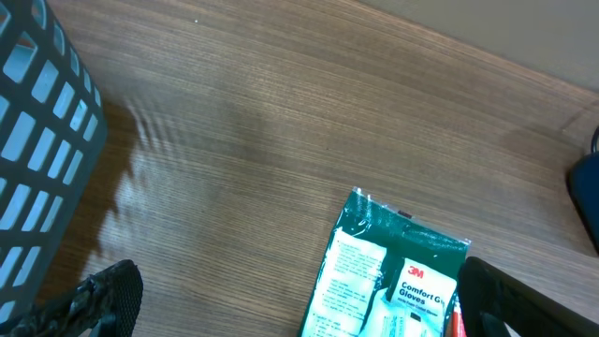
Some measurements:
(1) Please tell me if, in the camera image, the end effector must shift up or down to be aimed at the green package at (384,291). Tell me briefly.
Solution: Down, in the camera frame.
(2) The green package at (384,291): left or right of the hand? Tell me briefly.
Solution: Looks like right.
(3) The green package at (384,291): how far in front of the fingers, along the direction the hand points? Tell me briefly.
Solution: 5.2 in.
